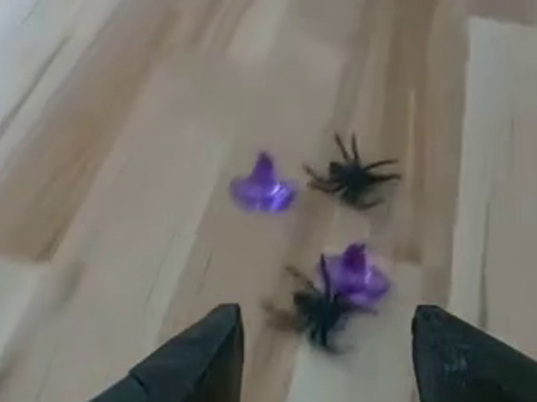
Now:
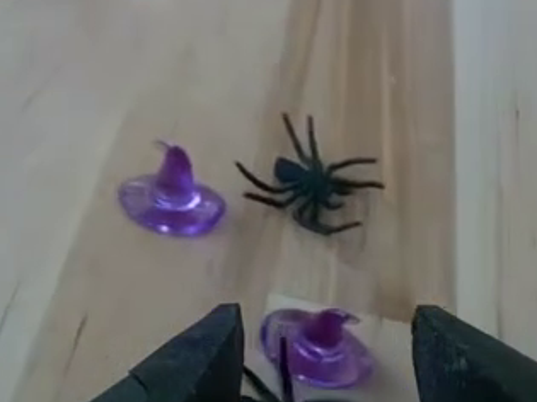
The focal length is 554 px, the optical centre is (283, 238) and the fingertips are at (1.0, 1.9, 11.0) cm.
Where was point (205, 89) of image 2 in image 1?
[284, 118]
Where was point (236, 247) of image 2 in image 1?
[302, 218]
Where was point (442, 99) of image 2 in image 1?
[453, 118]
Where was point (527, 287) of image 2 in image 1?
[507, 246]
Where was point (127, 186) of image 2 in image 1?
[233, 182]
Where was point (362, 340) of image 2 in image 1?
[383, 272]
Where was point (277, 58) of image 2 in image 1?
[333, 96]
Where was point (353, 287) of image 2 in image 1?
[380, 242]
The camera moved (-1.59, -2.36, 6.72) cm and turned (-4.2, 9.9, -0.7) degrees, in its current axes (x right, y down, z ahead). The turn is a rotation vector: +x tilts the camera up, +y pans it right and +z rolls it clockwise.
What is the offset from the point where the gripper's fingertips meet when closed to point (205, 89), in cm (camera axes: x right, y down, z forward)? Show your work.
Same point in image 1: (284, 118)
Lens distortion: small
With the camera's turn undone = (284, 118) rotated by (4.2, -9.9, 0.7) degrees = (188, 72)
Parallax in x = 188 - 205 = -17 px
Pixels from centre = 188 - 283 = -95 px
Depth = (focal length × move right - pixels from centre × move ahead) / parallax = (554 × (-1.59) - (-95) × 6.72) / (-17) = (-880.86 - (-638.4)) / (-17) = -242.46 / (-17) = 14.3 cm
Right of the camera = (x - centre x) × depth / focal length = (205 - 283) × 14.3 / 554 = -2.0 cm
Down from the camera = (y - centre y) × depth / focal length = (89 - 238) × 14.3 / 554 = -3.8 cm
From the fingertips = (right, down, depth) - fingertips = (-2.0, -3.8, 14.3) - (1.0, 1.9, 11.0) = (-3.0, -5.7, 3.3) cm
If I closed now, would that point be between the fingertips? no
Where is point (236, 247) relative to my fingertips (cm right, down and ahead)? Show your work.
Same point in image 1: (302, 218)
Lens distortion: small
With the camera's turn undone = (302, 218) rotated by (4.2, -9.9, 0.7) degrees = (206, 176)
Parallax in y = 176 - 247 = -71 px
Pixels from centre = 176 - 238 = -62 px
Depth = (focal length × move down - pixels from centre × move ahead) / parallax = (554 × (-2.36) - (-62) × 6.72) / (-71) = (-1307.44 - (-416.64)) / (-71) = -890.8 / (-71) = 12.5 cm
Right of the camera = (x - centre x) × depth / focal length = (236 - 283) × 12.5 / 554 = -1.1 cm
Down from the camera = (y - centre y) × depth / focal length = (247 - 238) × 12.5 / 554 = 0.2 cm
From the fingertips = (right, down, depth) - fingertips = (-1.1, 0.2, 12.5) - (1.0, 1.9, 11.0) = (-2.1, -1.7, 1.5) cm
If I closed now, would that point be between the fingertips? no
